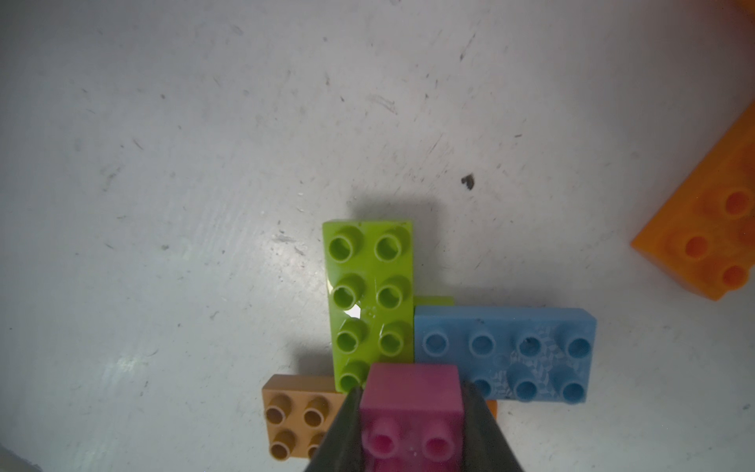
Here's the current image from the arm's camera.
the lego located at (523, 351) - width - 3.0cm
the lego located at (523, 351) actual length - 5.6cm
